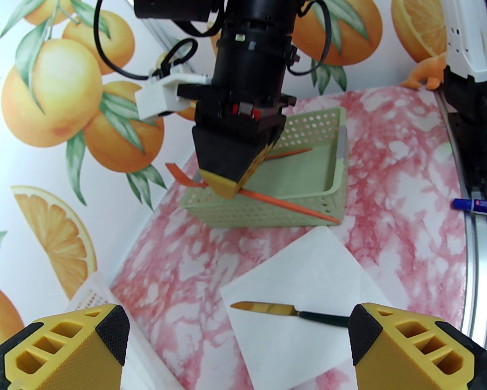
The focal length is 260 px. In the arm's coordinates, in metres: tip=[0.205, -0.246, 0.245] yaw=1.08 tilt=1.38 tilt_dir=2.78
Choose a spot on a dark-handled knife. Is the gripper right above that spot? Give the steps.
Dark-handled knife: at (279, 309)
Spot straight below the gripper: (336, 368)
Gap right in the image ≈ -0.060 m
Gap up in the image ≈ 0.103 m
Image right, in the arm's axes = (cos(yaw), sin(yaw)) = (cos(1.08), sin(1.08)) = (0.471, 0.882)
Image up, in the arm's axes = (-sin(yaw), cos(yaw)) = (-0.882, 0.471)
Move = gap right × image right + gap up × image up = -0.060 × (0.471, 0.882) + 0.103 × (-0.882, 0.471) = (-0.119, -0.004) m
Goal = tip + move = (0.205, -0.246) + (-0.119, -0.004) = (0.086, -0.250) m
Length of the move = √((-0.119)² + (-0.004)²) = 0.119 m
Lined up (within 0.02 m)? 0.119 ≥ 0.02, so no
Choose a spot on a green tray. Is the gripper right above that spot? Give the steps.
Green tray: at (310, 179)
Spot straight below the gripper: (336, 368)
Gap right in the image ≈ 0.039 m, after correcting for the viewing angle (in raw pixels, the point is left of the landing spot)
Gap up in the image ≈ 0.321 m
Image right, in the arm's axes = (cos(yaw), sin(yaw)) = (cos(1.08), sin(1.08)) = (0.471, 0.882)
Image up, in the arm's axes = (-sin(yaw), cos(yaw)) = (-0.882, 0.471)
Move = gap right × image right + gap up × image up = 0.039 × (0.471, 0.882) + 0.321 × (-0.882, 0.471) = (-0.265, 0.186) m
Goal = tip + move = (0.205, -0.246) + (-0.265, 0.186) = (-0.060, -0.060) m
Length of the move = √((-0.265)² + 0.186²) = 0.324 m
Lined up (within 0.02 m)? 0.324 ≥ 0.02, so no
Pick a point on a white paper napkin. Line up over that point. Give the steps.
White paper napkin: at (313, 275)
Spot straight below the gripper: (336, 368)
Gap right in the image ≈ -0.004 m
Gap up in the image ≈ 0.139 m
Image right, in the arm's axes = (cos(yaw), sin(yaw)) = (cos(1.08), sin(1.08)) = (0.471, 0.882)
Image up, in the arm's axes = (-sin(yaw), cos(yaw)) = (-0.882, 0.471)
Move = gap right × image right + gap up × image up = -0.004 × (0.471, 0.882) + 0.139 × (-0.882, 0.471) = (-0.124, 0.062) m
Goal = tip + move = (0.205, -0.246) + (-0.124, 0.062) = (0.081, -0.184) m
Length of the move = √((-0.124)² + 0.062²) = 0.139 m
Lined up before moving (within 0.02 m)? 0.139 ≥ 0.02, so no
